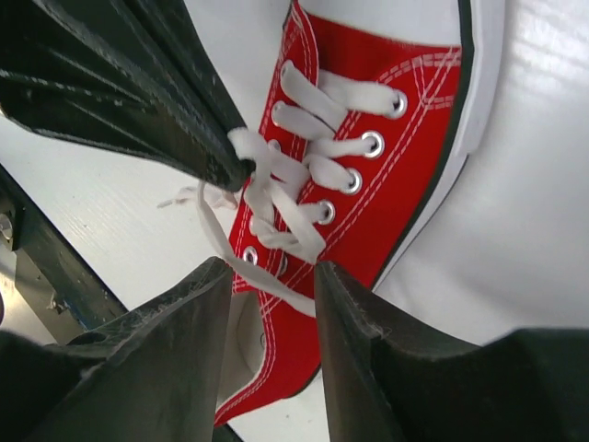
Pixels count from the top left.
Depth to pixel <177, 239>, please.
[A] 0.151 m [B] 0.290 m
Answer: B
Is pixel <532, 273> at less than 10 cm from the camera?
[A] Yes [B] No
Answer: B
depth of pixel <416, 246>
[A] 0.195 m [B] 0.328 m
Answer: A
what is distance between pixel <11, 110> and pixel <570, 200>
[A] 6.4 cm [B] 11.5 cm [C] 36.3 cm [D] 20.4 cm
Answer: D
